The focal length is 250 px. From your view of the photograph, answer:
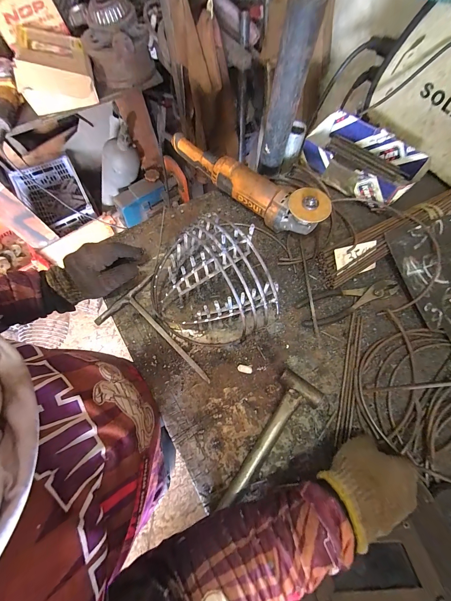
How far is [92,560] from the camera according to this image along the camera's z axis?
191mm

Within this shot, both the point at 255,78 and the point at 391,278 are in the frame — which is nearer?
the point at 391,278

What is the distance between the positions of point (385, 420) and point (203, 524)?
30.8 cm

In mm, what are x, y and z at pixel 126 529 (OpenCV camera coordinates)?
(-115, 265, 288)

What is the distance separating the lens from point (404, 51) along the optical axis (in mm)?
485

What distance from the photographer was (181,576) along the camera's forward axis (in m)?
0.247

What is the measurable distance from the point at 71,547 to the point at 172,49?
1189mm

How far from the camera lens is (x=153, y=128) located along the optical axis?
3.604 ft

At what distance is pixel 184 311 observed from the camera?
0.464 metres

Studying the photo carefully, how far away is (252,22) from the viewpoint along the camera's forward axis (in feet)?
2.818

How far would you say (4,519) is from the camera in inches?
5.57

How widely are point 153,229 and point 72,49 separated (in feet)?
2.822

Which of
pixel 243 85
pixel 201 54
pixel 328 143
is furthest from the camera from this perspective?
pixel 243 85

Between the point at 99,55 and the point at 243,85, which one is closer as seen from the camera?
the point at 99,55

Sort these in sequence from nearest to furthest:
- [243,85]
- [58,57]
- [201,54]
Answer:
[201,54] < [58,57] < [243,85]

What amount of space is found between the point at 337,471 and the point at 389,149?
2.062 ft

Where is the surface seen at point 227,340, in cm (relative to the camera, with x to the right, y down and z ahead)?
(0.3, 7.2, 44.7)

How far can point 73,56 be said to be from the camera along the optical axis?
2.745 feet

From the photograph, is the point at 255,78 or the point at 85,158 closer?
the point at 255,78

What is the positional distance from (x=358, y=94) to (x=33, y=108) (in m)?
1.066

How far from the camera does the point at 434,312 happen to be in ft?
1.442

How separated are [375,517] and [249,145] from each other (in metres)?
1.420

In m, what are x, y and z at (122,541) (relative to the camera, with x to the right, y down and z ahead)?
(-0.117, 0.273, 0.282)
